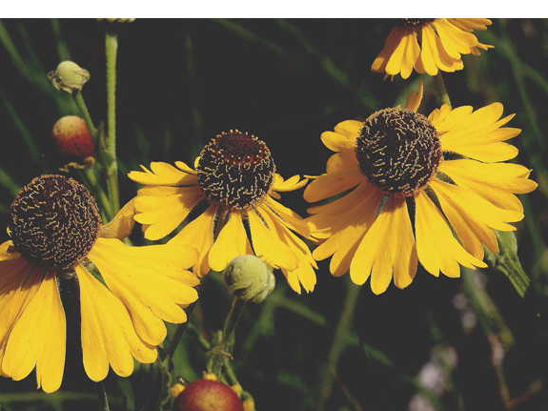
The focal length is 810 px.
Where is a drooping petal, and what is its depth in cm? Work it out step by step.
Location: (38, 339)
Edges: (37, 386), (50, 269)
Size in the image = √((50 − 37)² + (386 − 269)²) = 118 px
Physical size ≈ 1.8 cm
Depth = focal length × physical size / size in the image = 810 × 1.8 / 118 = 12.4 cm
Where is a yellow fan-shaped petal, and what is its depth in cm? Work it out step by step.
Location: (108, 331)
Edges: (79, 265), (125, 376)
Size in the image = √((125 − 79)² + (376 − 265)²) = 120 px
Physical size ≈ 1.8 cm
Depth = focal length × physical size / size in the image = 810 × 1.8 / 120 = 12.2 cm
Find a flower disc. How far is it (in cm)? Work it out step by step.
Location: (53, 221)
Edges: (53, 266), (54, 174)
Size in the image = √((54 − 53)² + (266 − 174)²) = 92 px
Physical size ≈ 1.4 cm
Depth = focal length × physical size / size in the image = 810 × 1.4 / 92 = 12.3 cm
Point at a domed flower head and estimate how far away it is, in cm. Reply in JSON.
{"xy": [102, 310], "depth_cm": 12.5}
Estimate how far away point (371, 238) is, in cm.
13.8
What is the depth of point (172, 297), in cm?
12.2
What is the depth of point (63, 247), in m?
0.124
